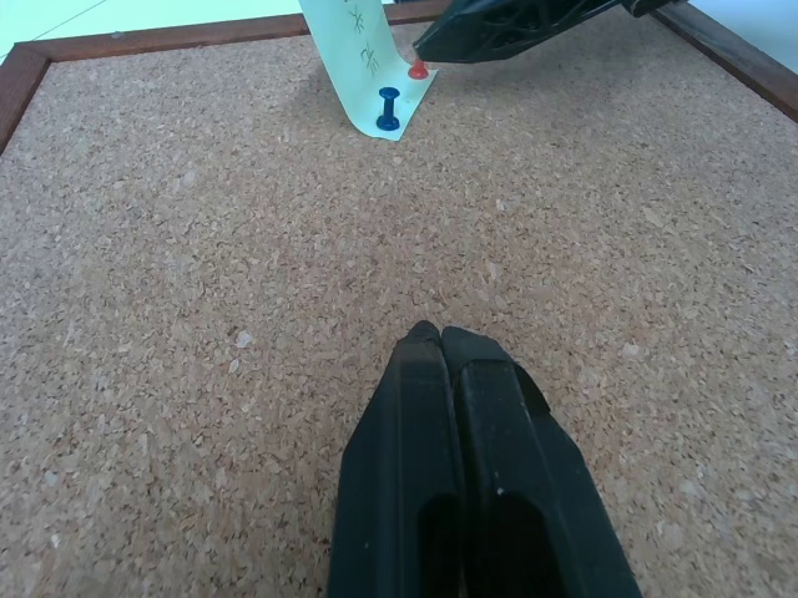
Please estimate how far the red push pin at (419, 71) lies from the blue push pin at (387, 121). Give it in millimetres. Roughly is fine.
Around 35 mm.

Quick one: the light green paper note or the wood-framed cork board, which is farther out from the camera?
I think the light green paper note.

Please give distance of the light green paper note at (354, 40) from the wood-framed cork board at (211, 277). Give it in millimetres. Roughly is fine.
My estimate is 95 mm.

